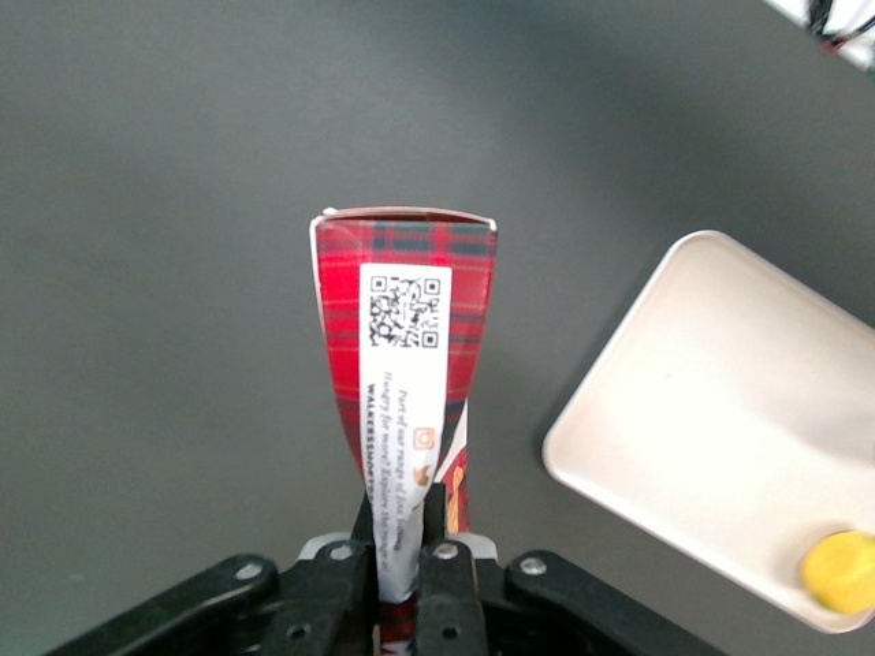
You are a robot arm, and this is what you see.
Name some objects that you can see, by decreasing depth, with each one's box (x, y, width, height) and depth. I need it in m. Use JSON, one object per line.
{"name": "white plastic tray", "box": [544, 231, 331, 402], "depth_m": 0.497}
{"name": "yellow object", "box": [801, 530, 74, 85], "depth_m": 0.493}

